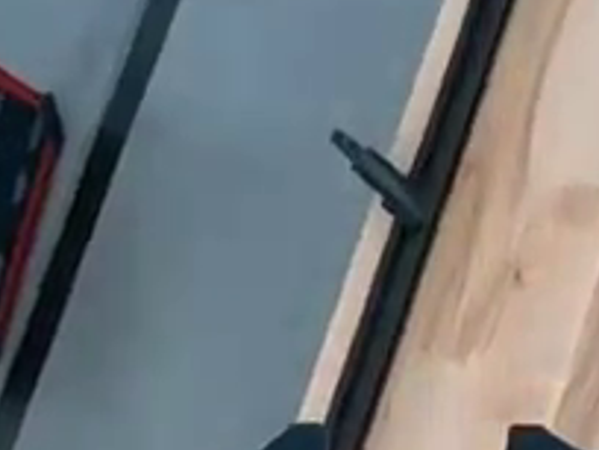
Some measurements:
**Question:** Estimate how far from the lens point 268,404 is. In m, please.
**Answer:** Point 268,404 sits 1.428 metres from the camera.

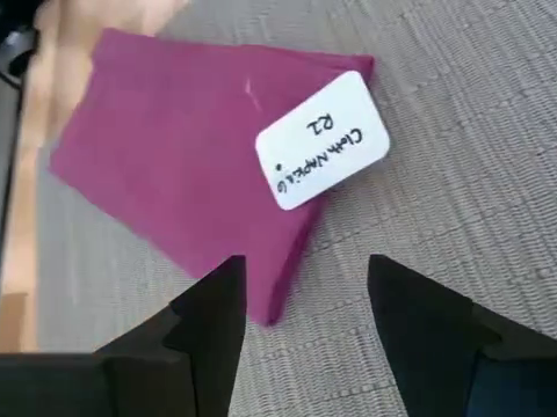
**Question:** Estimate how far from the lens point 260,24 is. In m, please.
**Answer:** Point 260,24 sits 0.196 metres from the camera.

